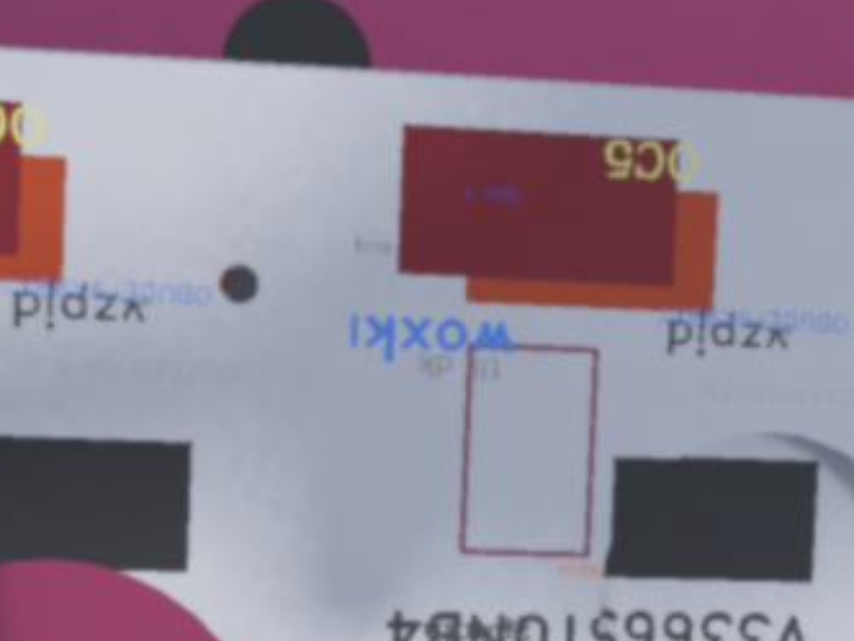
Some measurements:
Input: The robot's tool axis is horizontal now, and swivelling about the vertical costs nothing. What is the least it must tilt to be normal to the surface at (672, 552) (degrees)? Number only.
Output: 90
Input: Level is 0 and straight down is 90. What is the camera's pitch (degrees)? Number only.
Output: 88
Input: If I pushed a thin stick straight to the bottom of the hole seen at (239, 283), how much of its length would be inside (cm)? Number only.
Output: 0.6
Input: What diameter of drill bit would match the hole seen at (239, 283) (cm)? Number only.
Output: 0.4
